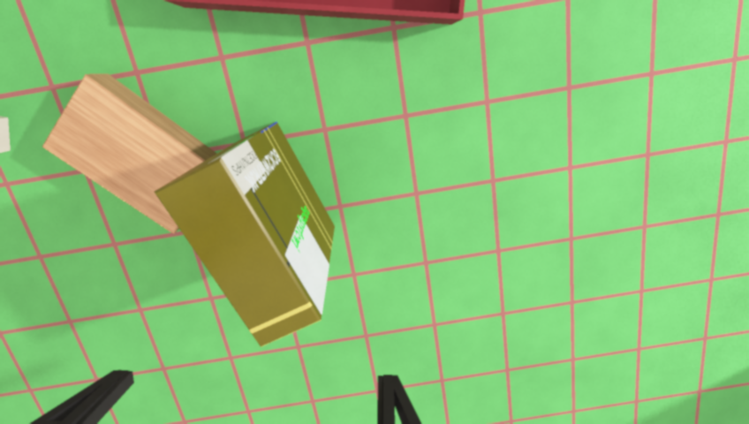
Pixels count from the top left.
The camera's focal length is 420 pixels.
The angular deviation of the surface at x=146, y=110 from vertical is 0°.
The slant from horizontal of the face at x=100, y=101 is 0°.
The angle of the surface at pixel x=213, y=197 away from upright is 90°.
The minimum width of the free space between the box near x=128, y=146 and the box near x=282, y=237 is 9 millimetres.
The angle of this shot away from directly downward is 19°.
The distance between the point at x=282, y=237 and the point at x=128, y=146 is 117 millimetres.
